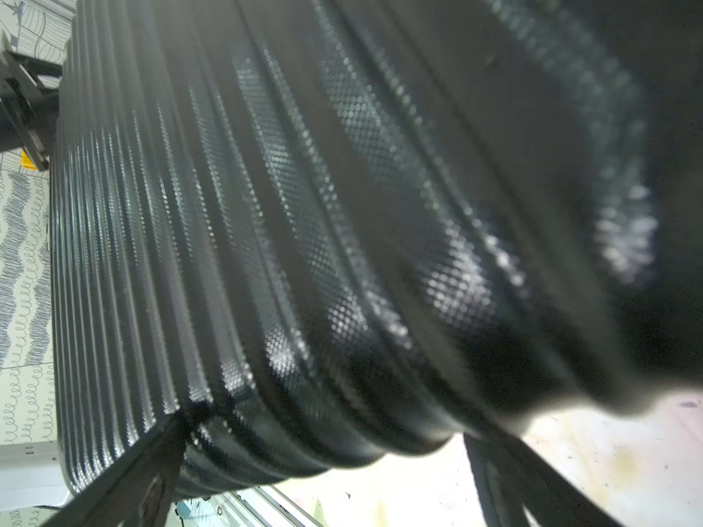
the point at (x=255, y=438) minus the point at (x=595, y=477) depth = -118 mm
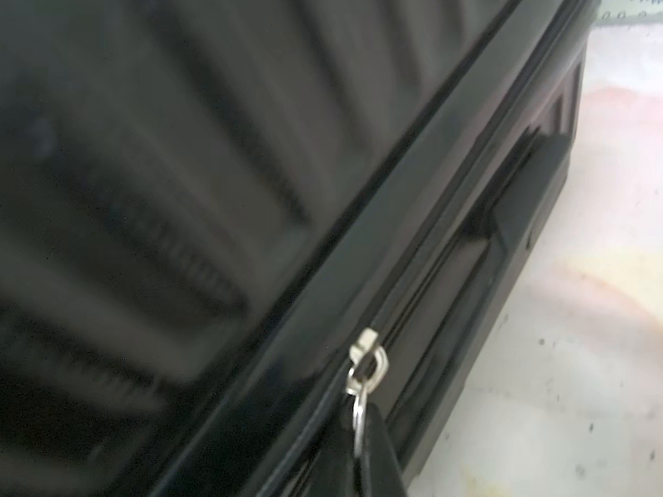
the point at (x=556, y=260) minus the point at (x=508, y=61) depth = 102 mm
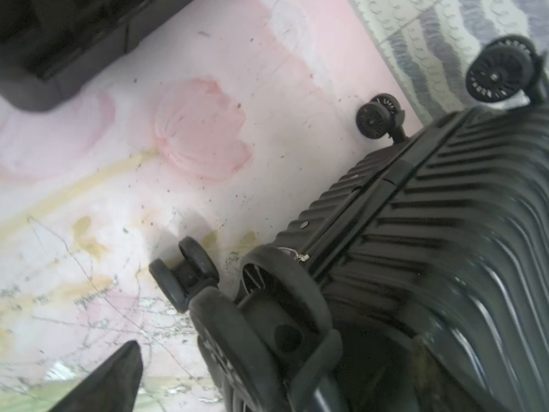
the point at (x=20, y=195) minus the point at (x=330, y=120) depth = -169 mm
